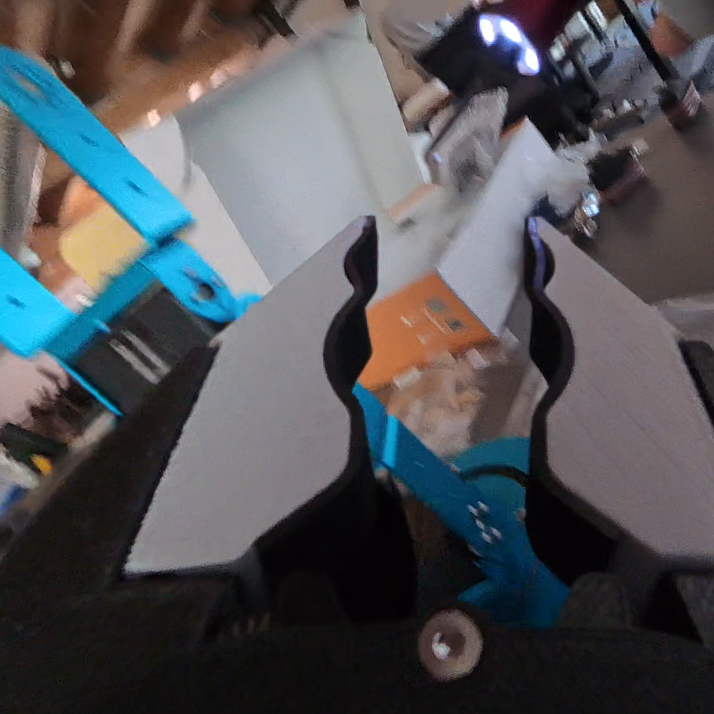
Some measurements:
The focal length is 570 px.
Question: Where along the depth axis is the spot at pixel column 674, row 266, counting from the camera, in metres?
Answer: Roughly 0.374 metres

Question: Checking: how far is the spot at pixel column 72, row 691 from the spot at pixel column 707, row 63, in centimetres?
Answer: Roughly 346.8 centimetres

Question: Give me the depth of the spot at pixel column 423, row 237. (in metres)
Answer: Roughly 0.669 metres

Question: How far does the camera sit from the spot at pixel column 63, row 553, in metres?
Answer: Roughly 0.073 metres

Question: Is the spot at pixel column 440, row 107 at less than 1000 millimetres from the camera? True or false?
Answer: False

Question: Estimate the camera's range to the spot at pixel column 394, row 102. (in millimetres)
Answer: Roughly 735 millimetres

